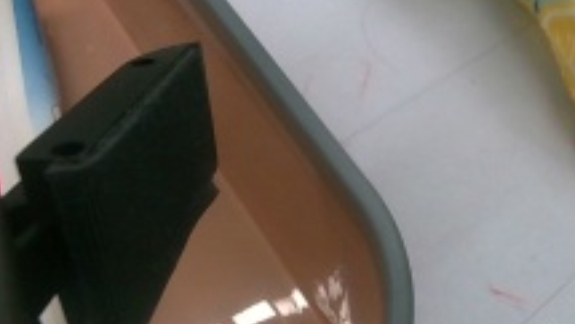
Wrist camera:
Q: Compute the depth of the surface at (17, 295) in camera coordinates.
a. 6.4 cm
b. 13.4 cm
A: a
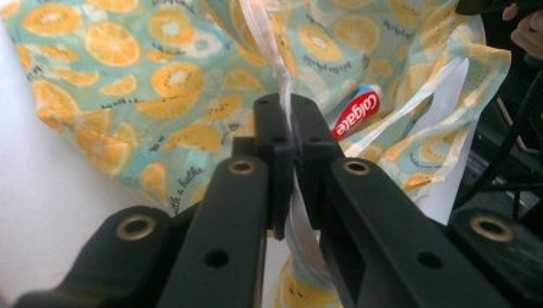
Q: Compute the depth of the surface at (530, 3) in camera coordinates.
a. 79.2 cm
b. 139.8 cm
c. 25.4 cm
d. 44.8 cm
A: c
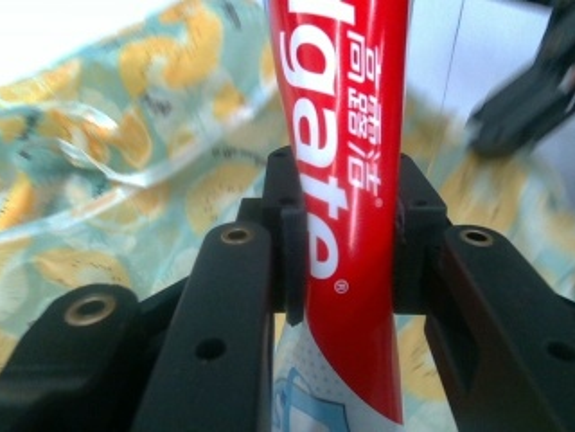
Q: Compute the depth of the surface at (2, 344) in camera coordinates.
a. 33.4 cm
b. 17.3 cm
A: b
